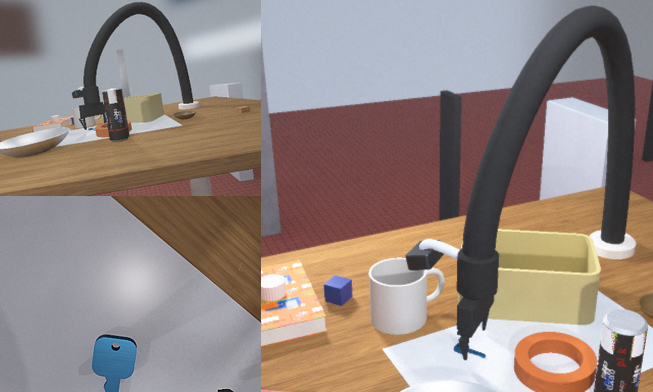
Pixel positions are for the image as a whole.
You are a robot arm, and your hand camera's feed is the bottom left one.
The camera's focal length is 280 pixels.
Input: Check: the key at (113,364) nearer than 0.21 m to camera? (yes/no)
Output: yes
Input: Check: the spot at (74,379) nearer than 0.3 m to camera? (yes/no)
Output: yes
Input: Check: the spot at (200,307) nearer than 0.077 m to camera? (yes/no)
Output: no
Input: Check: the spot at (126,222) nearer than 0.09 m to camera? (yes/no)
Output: no
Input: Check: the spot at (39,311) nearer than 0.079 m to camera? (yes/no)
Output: no
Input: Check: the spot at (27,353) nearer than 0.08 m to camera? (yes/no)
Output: no
